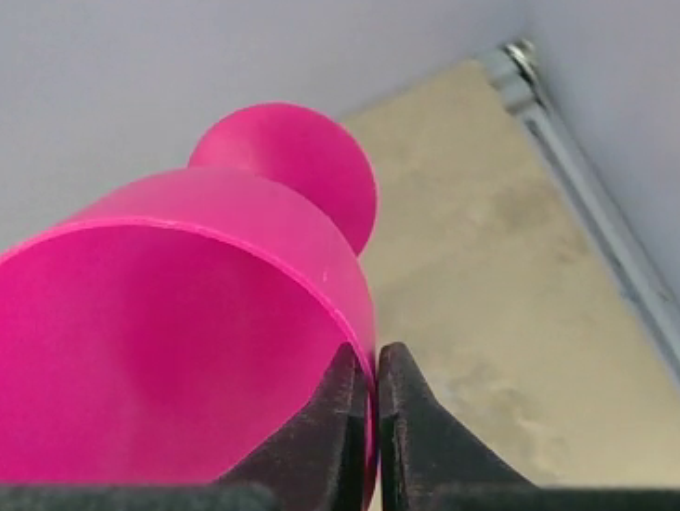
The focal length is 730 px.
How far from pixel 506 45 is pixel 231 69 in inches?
10.19

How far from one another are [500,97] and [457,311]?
19.6 centimetres

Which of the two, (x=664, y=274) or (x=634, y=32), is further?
(x=664, y=274)

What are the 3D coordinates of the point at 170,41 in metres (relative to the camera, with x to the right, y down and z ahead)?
(-0.114, -0.144, 0.505)

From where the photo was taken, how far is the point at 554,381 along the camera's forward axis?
54.4 cm

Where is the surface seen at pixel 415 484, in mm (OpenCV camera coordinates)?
(8, 25, 78)

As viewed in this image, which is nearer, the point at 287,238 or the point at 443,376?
the point at 287,238

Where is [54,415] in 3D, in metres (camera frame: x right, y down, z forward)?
(-0.059, 0.033, 0.153)

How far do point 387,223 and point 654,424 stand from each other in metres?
0.26

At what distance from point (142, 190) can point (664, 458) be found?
489 millimetres

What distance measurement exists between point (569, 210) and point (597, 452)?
193 millimetres

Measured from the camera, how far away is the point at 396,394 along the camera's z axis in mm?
112

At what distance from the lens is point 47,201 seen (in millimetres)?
599

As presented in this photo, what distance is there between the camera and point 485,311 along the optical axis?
0.57 meters

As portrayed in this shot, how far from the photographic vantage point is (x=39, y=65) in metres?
0.48

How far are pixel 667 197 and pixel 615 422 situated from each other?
0.17 m

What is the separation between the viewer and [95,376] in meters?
0.16

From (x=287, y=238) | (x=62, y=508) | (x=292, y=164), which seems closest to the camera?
(x=62, y=508)

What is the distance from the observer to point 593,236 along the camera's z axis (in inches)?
22.85

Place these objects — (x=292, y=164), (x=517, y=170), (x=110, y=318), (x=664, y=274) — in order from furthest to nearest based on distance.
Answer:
(x=517, y=170) > (x=664, y=274) > (x=292, y=164) > (x=110, y=318)

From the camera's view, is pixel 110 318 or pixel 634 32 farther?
pixel 634 32

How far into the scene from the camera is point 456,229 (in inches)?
23.63

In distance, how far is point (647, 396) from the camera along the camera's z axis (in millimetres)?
526
